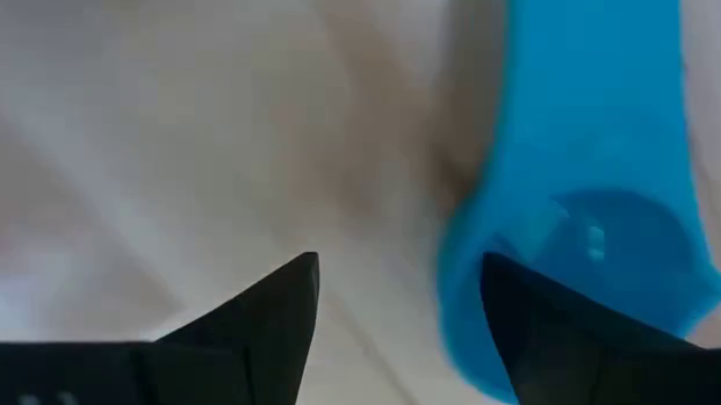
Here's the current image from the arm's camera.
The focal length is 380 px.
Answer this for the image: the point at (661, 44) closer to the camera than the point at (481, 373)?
yes
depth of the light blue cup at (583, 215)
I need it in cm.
11.9 cm
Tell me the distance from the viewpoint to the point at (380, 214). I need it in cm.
12.0 cm
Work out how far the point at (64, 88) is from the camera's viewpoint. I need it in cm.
10.5 cm
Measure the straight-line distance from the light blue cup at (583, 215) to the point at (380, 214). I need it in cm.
6.5 cm
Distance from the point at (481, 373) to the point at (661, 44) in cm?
11.4 cm
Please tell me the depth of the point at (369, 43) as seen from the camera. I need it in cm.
10.3 cm
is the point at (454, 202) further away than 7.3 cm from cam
yes
